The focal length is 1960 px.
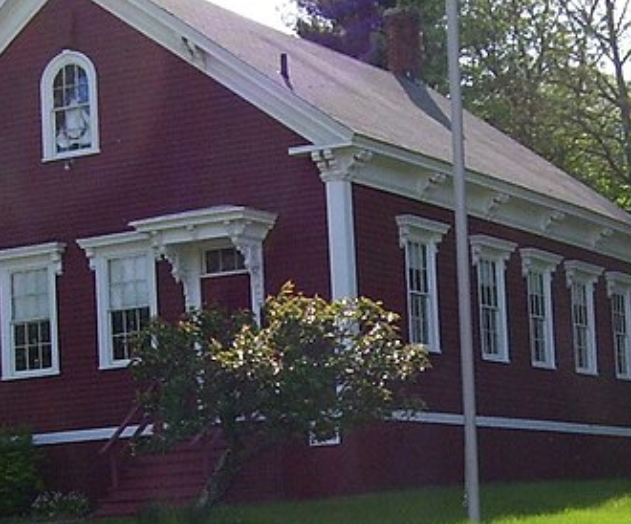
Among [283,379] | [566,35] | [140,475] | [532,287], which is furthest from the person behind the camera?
[566,35]

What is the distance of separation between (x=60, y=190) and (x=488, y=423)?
24.4 feet

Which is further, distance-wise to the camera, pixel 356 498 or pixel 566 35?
pixel 566 35

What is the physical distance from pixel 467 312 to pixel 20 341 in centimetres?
986

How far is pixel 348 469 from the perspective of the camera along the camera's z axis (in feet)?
85.7

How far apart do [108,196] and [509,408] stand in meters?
7.30

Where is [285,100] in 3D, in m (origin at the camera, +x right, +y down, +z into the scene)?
(-0.40, -2.19, 26.45)

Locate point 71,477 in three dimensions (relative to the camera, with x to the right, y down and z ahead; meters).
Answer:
(-3.55, 3.13, 28.50)

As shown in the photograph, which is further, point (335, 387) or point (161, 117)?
point (161, 117)

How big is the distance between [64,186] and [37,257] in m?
1.13

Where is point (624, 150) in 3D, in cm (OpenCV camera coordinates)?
(795, -289, 5081)

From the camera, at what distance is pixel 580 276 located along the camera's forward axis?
115 feet

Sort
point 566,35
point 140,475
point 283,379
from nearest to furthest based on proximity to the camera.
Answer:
point 283,379
point 140,475
point 566,35

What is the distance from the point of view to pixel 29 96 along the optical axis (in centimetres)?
2944

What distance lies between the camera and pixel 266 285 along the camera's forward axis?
27.0 meters

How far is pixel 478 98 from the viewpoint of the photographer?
2034 inches

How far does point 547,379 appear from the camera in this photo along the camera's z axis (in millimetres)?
32763

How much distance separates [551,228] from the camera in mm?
33709

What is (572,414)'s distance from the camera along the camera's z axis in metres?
33.8

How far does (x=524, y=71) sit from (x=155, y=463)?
27805 mm

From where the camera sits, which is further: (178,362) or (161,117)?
(161,117)

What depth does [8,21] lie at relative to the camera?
96.7 feet

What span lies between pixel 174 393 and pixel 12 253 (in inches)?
304
